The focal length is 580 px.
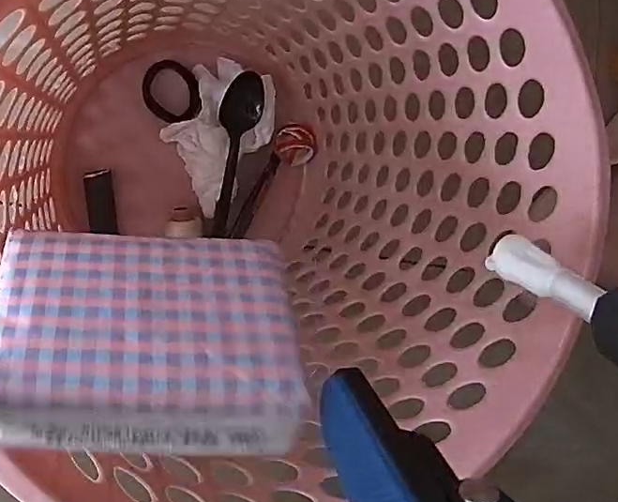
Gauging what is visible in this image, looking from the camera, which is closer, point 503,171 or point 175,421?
point 175,421

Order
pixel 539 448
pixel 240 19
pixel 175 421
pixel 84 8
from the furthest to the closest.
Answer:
pixel 539 448
pixel 240 19
pixel 84 8
pixel 175 421

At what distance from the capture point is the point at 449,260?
0.28m

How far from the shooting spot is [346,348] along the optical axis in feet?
0.98

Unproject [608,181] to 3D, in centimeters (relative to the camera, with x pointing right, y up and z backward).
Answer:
(12.2, 2.5, -20.7)

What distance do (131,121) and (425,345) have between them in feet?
0.71

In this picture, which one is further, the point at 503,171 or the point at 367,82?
the point at 367,82

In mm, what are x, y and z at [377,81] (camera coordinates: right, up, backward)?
(40, 89, -300)

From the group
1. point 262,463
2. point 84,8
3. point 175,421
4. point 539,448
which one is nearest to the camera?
point 175,421

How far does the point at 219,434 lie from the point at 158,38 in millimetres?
271

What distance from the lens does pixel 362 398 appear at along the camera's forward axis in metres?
0.11

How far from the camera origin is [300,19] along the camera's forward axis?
282 millimetres

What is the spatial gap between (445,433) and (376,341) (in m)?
0.07

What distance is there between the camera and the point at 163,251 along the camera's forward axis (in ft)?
0.42

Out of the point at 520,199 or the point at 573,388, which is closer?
the point at 520,199

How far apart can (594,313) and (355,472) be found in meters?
0.08

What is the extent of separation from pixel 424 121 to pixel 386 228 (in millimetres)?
68

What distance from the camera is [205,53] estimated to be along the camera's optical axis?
34.2 centimetres

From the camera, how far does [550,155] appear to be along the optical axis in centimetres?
23.5

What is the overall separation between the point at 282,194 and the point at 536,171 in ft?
0.64

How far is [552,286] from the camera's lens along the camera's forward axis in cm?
17.2

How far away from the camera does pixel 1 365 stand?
3.87 inches

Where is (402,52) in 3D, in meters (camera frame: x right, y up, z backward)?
(0.048, 0.092, -0.262)
